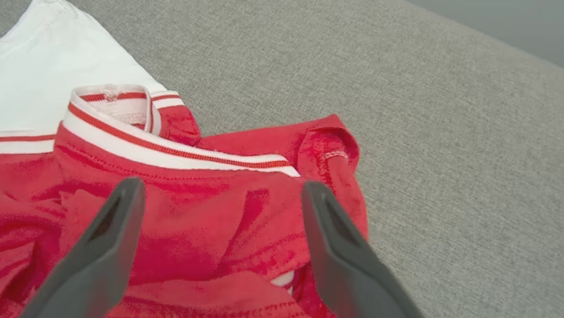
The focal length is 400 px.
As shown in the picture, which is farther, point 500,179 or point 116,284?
point 500,179

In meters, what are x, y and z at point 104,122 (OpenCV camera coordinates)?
(-0.081, -0.016, 0.169)

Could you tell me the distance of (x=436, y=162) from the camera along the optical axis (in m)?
0.260

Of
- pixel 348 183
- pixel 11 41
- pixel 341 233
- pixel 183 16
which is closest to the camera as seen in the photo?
pixel 341 233

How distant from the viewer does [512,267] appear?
236mm

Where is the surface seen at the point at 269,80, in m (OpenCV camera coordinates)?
(-0.008, -0.052, 0.264)

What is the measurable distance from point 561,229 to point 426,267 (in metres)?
0.091

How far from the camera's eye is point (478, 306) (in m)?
0.221

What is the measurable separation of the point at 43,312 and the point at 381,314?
5.9 centimetres

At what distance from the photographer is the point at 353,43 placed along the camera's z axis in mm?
300

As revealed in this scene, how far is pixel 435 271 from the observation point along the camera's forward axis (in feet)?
0.738

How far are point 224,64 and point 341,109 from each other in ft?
0.269

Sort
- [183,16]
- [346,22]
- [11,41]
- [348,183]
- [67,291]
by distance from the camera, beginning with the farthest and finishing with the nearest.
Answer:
1. [346,22]
2. [183,16]
3. [11,41]
4. [348,183]
5. [67,291]

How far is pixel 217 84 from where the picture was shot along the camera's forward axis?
25.4 centimetres

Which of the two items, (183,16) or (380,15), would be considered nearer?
(183,16)

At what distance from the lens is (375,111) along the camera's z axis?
269mm

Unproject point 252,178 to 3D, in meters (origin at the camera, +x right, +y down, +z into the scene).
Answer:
(-0.013, 0.008, 0.170)

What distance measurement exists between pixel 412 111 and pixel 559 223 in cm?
10.3

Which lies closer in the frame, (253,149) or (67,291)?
(67,291)

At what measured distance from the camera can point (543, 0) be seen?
488mm

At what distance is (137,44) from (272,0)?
4.41 inches

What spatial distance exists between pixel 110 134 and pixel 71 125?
0.018 metres

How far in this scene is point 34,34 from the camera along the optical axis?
23.9cm
